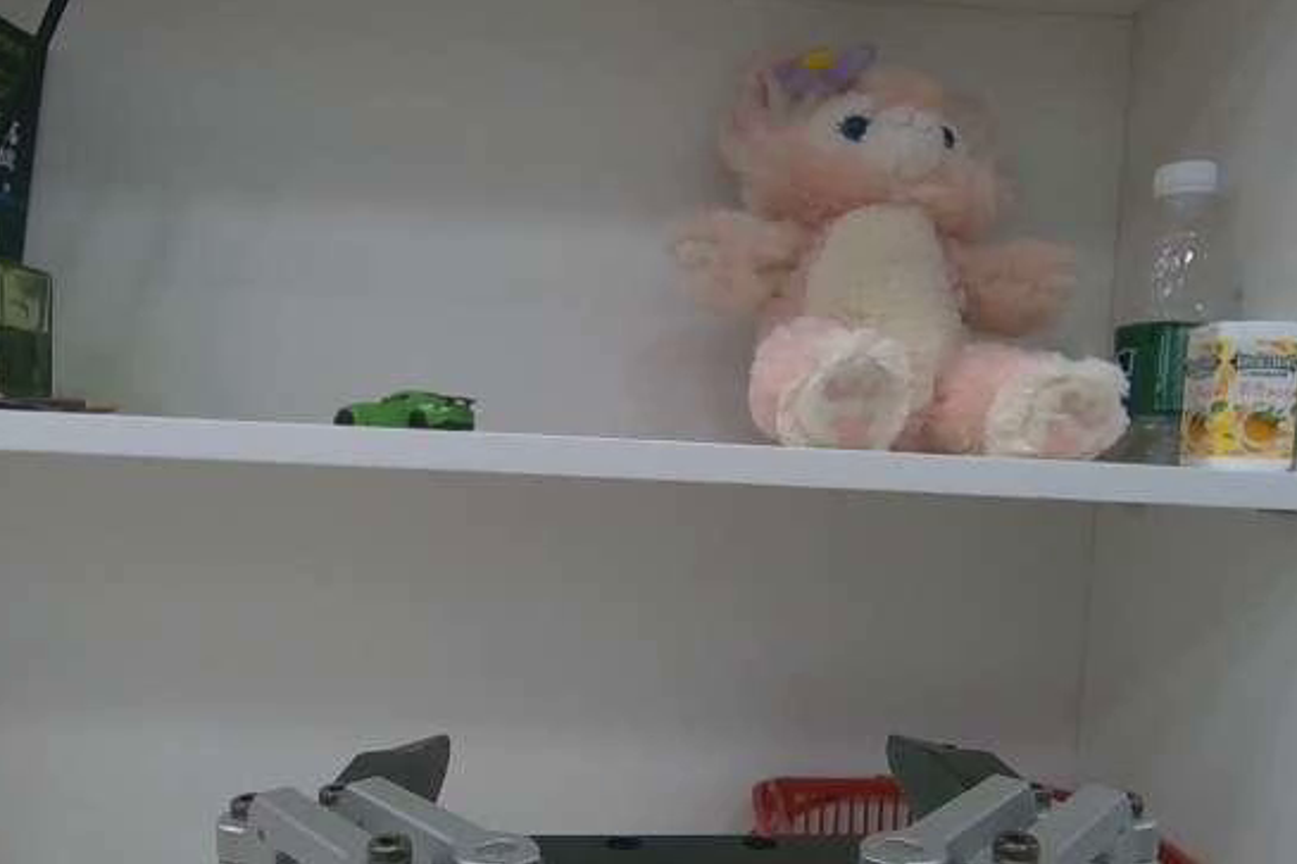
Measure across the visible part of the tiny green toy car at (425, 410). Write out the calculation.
Real size ≈ 7.3 cm
Opposite edges: (344, 407), (472, 412)
Size in the image = √((472 − 344)² + (412 − 407)²) = 128 px
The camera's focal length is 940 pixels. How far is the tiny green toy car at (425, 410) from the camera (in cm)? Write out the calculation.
Depth = focal length × real size / size in the image = 940 × 7.3 / 128 = 53.6 cm
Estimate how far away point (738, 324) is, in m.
0.666
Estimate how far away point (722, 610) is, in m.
0.681
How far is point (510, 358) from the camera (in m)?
0.661
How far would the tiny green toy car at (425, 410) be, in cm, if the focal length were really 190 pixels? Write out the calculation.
Depth = focal length × real size / size in the image = 190 × 7.3 / 128 = 10.8 cm
